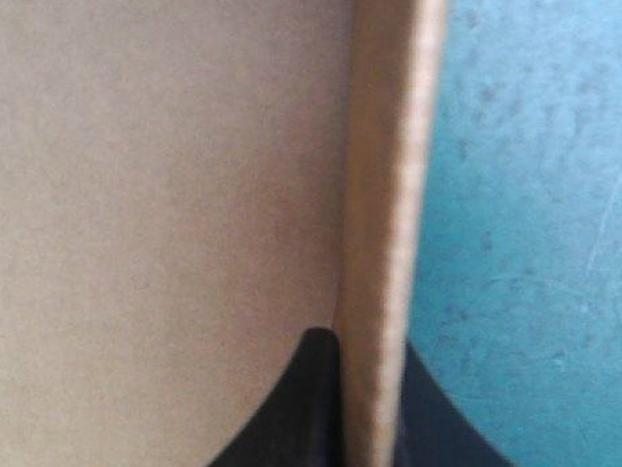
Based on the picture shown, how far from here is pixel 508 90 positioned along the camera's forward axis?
167mm

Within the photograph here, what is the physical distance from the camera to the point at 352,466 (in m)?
0.092

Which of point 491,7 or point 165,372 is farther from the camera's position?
point 165,372

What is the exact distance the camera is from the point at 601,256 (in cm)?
17.4

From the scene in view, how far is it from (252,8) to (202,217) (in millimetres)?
56

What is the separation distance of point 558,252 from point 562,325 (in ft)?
0.068

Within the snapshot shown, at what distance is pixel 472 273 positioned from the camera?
0.180m

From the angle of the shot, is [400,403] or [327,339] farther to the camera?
[327,339]

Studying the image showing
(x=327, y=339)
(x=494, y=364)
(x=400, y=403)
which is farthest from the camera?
(x=494, y=364)

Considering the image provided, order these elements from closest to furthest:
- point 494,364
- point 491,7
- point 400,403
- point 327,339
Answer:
1. point 400,403
2. point 327,339
3. point 491,7
4. point 494,364

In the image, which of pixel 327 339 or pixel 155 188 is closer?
pixel 327 339

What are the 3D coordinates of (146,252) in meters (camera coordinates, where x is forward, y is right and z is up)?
(0.183, -0.045, -0.005)

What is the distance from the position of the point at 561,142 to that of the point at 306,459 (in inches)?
4.79

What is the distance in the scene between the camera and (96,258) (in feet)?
0.607

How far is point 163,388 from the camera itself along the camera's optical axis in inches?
7.62

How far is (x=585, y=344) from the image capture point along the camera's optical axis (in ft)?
0.590

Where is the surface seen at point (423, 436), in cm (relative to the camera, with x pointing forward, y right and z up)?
(8.3, 1.4, -2.5)

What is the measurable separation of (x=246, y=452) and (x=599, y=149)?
129mm

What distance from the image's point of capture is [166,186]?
0.177 metres

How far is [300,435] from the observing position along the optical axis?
0.084 metres

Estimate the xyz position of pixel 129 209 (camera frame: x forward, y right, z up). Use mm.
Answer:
(180, -49, 7)

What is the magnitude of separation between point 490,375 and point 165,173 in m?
0.105

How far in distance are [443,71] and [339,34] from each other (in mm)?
29
